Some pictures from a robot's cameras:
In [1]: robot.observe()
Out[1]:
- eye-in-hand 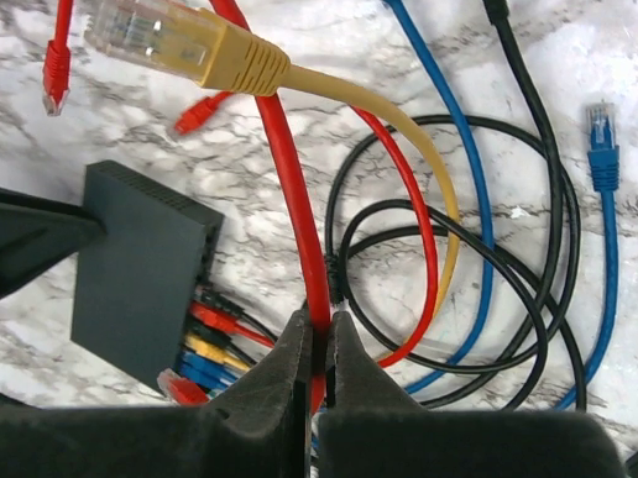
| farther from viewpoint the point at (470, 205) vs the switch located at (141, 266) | The switch located at (141, 266). |
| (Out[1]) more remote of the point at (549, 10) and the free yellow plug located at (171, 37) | The point at (549, 10). |
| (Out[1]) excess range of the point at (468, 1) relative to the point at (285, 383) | 15.6 cm. |
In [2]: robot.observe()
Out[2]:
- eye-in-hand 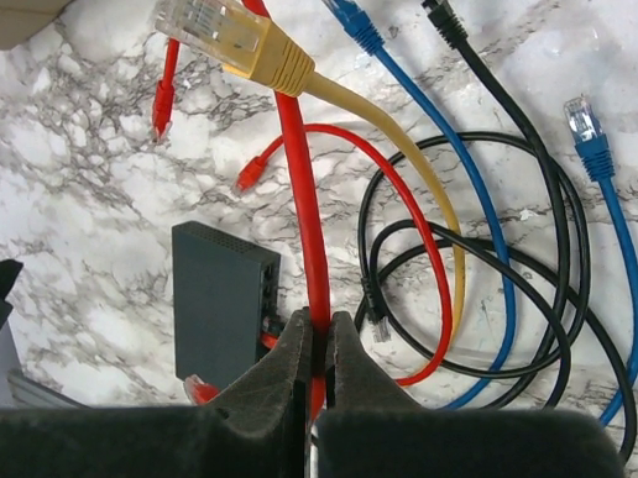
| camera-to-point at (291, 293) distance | 39.5 cm. |
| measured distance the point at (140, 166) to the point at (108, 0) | 14.0 cm. |
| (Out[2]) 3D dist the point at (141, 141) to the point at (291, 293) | 20.0 cm. |
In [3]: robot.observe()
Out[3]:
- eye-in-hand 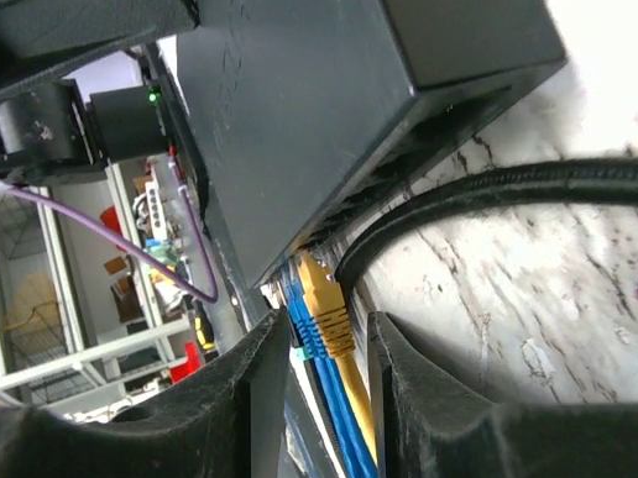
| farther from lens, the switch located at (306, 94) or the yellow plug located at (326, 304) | The yellow plug. |
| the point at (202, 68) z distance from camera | 16.4 cm. |
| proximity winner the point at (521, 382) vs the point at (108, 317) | The point at (521, 382). |
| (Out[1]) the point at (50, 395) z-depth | 49.1 cm. |
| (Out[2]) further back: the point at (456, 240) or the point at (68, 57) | The point at (68, 57). |
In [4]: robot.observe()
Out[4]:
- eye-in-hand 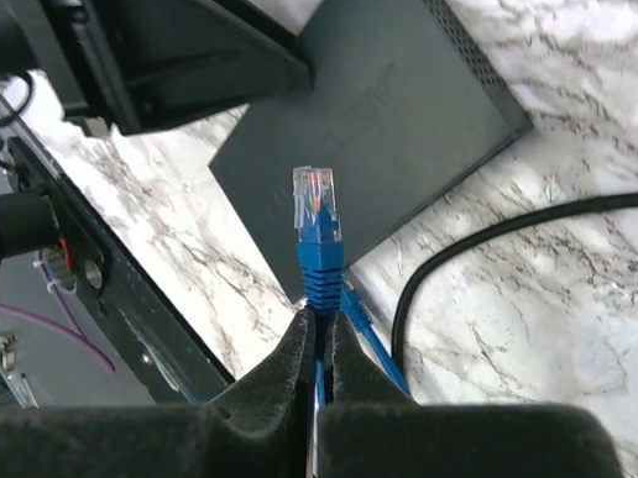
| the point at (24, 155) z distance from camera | 53.2 cm. |
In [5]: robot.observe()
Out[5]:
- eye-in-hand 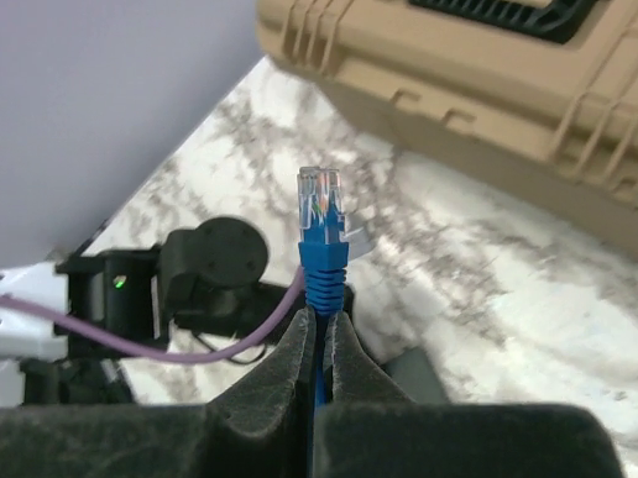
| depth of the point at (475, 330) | 47.3 cm. |
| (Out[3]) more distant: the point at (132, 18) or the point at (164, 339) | The point at (164, 339). |
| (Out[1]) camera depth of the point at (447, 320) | 30.0 cm. |
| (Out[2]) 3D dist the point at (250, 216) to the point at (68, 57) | 25.4 cm. |
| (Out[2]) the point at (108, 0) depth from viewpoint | 42.7 cm. |
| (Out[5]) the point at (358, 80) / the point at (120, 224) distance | 51.8 cm. |
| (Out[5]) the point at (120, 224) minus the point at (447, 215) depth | 24.5 cm. |
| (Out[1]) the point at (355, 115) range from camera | 28.4 cm. |
